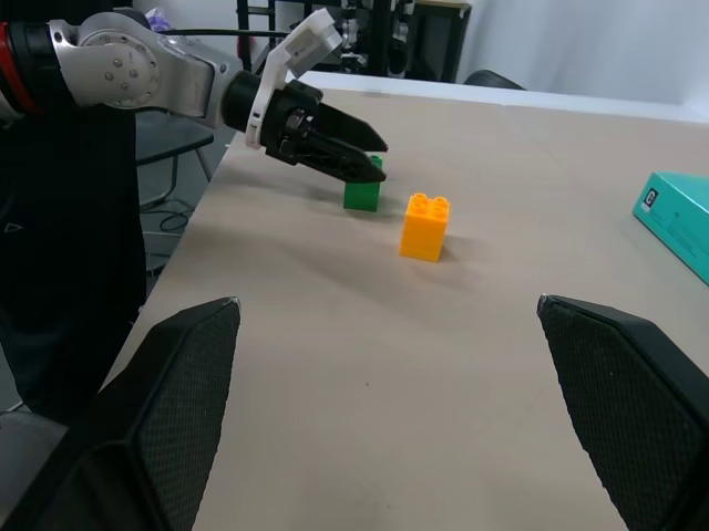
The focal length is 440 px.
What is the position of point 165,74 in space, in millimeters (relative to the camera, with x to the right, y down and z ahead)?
(-138, -144, 328)

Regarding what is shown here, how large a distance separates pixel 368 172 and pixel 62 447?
32.4 centimetres

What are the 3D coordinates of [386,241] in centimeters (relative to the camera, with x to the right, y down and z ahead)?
(3.0, -1.9, 35.5)

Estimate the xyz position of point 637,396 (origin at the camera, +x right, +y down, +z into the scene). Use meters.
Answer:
(0.045, 0.021, 0.068)

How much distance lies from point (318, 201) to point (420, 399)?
21.8 cm

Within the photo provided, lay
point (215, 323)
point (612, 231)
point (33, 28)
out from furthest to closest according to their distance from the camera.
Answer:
point (612, 231), point (33, 28), point (215, 323)

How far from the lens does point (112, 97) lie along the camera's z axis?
32.3cm

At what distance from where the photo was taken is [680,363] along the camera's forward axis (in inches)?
2.63

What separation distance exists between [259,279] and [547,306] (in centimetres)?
23.3

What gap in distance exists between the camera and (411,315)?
288 mm

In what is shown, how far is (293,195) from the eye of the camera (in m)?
0.403

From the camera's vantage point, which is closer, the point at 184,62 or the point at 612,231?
the point at 184,62

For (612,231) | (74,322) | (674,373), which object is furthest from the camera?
(74,322)

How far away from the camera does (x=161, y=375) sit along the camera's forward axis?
6.4cm

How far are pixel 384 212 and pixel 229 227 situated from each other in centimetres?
13.4

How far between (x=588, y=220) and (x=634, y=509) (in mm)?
407

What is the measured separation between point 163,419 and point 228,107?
0.338 metres

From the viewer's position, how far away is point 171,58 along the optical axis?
322mm

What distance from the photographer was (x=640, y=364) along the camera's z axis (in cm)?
6.8

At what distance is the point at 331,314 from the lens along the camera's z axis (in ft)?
0.927

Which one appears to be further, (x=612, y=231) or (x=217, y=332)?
(x=612, y=231)

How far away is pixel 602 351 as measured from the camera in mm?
78

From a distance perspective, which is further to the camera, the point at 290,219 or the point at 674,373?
the point at 290,219
